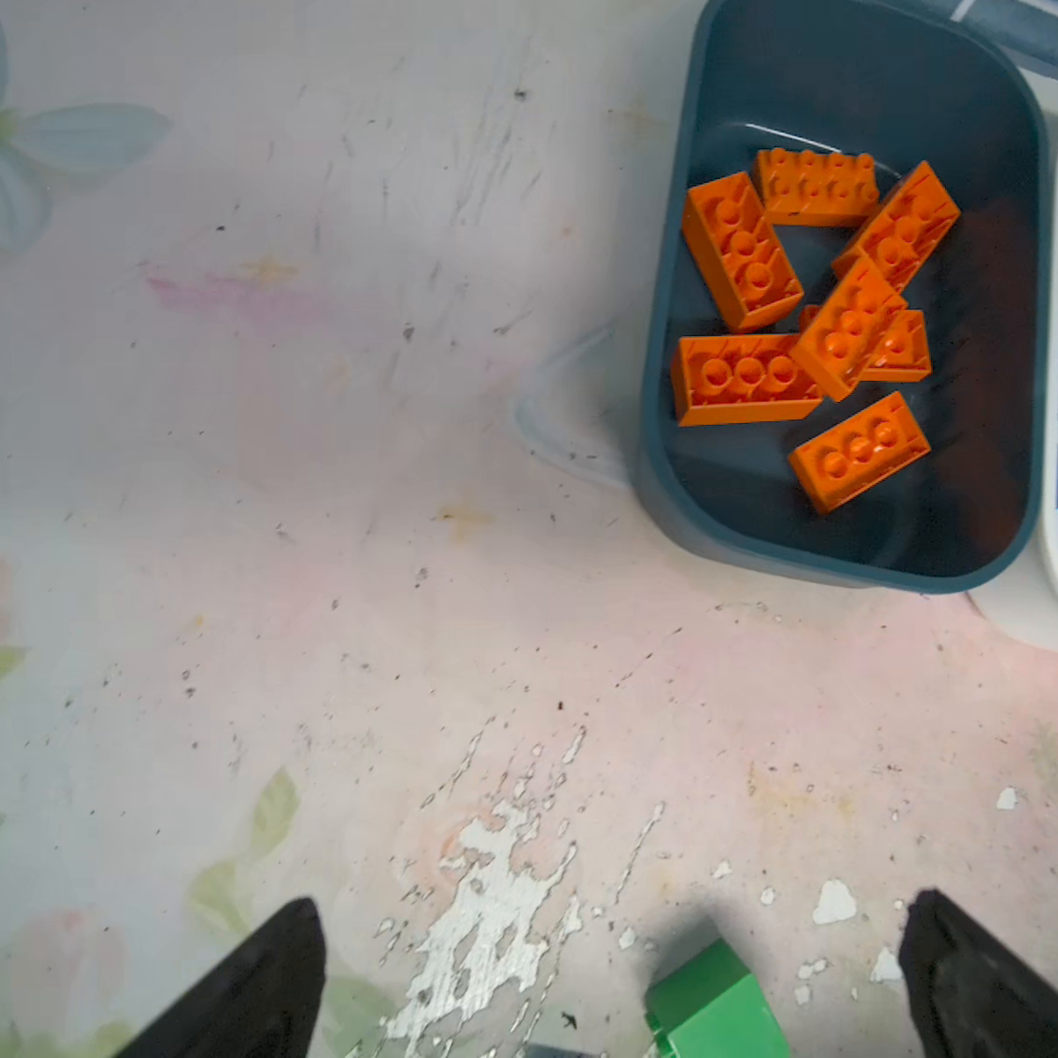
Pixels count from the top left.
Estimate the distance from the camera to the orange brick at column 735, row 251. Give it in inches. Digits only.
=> 11
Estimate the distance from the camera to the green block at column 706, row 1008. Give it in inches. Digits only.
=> 9
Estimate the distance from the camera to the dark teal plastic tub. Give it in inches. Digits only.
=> 11
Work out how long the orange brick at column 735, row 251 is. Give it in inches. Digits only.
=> 3
